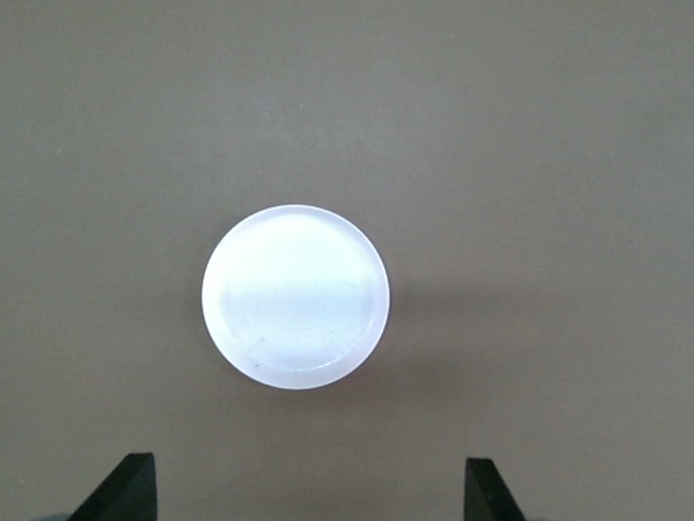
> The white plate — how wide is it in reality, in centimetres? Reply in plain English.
roughly 18.5 cm
